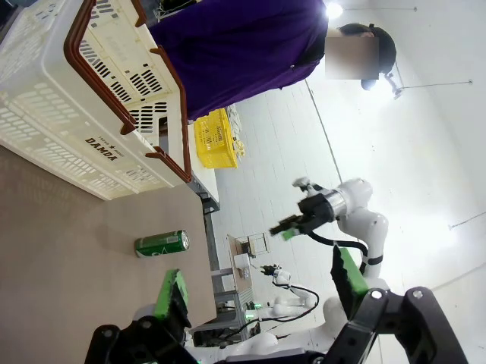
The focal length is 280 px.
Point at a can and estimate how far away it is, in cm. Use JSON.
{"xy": [161, 243], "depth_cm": 62.8}
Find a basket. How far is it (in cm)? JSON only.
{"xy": [68, 128], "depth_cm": 30.6}
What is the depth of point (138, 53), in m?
0.48
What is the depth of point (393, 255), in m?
3.69
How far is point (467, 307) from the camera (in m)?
3.06
